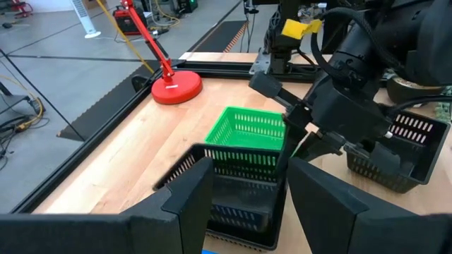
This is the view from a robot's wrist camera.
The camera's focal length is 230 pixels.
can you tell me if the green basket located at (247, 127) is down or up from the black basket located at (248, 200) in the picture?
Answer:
Up.
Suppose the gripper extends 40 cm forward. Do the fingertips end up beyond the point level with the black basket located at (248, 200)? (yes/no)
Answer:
Yes.
